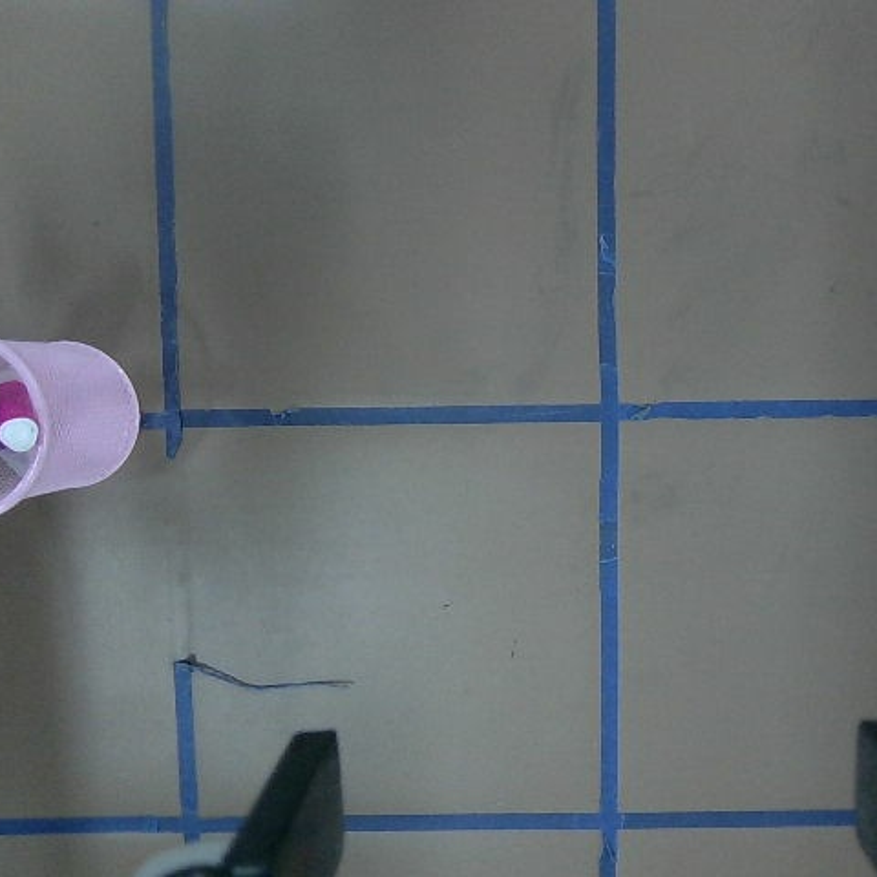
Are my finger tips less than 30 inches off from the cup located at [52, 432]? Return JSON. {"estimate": true}
